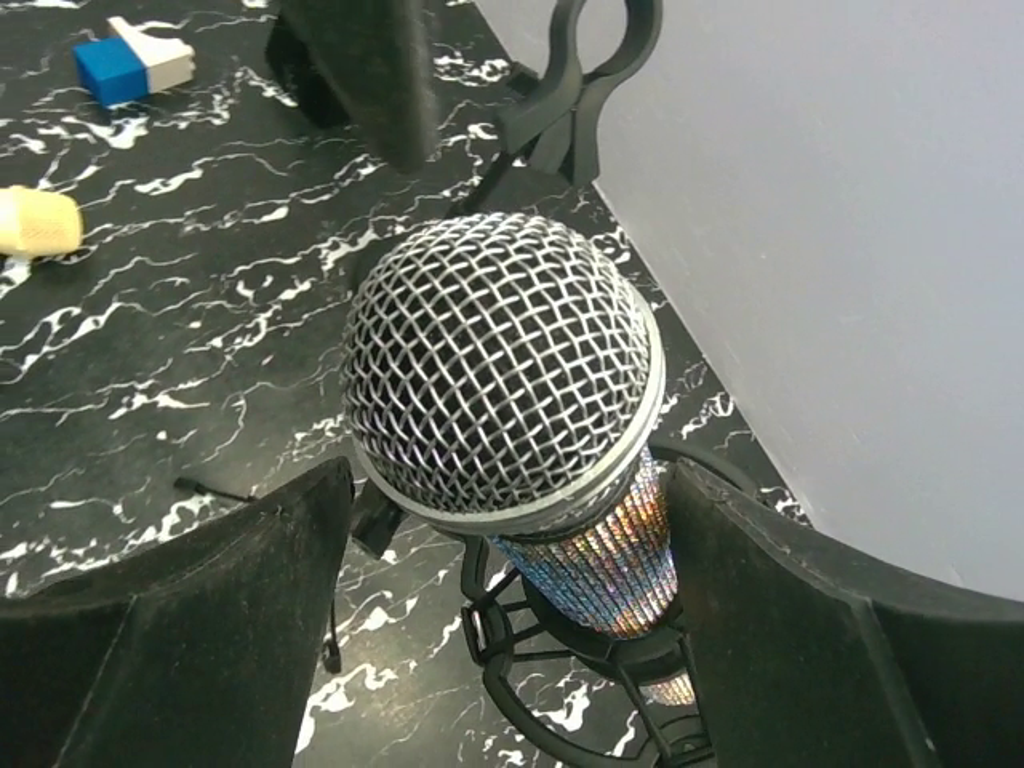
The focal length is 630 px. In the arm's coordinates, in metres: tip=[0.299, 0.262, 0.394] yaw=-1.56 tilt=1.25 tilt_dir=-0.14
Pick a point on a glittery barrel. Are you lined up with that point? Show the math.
Glittery barrel: at (605, 560)
Going straight down, the gripper lands at: (506, 473)
Offset right in the image: about 0.012 m
Offset up in the image: about -0.021 m
Image right, in the arm's axes = (cos(yaw), sin(yaw)) = (cos(-1.56), sin(-1.56)) = (0.011, -1.000)
Image up, in the arm's axes = (-sin(yaw), cos(yaw)) = (1.000, 0.011)
Move = offset right * image right + offset up * image up = 0.012 * (0.011, -1.000) + (-0.021) * (1.000, 0.011) = (-0.021, -0.012) m
Target = tip + move = (0.299, 0.262) + (-0.021, -0.012) = (0.278, 0.250) m
Distance to move = sqrt((-0.021)^2 + (-0.012)^2) = 0.024 m
Lined up (within 0.02 m)? 0.024 >= 0.02, so no
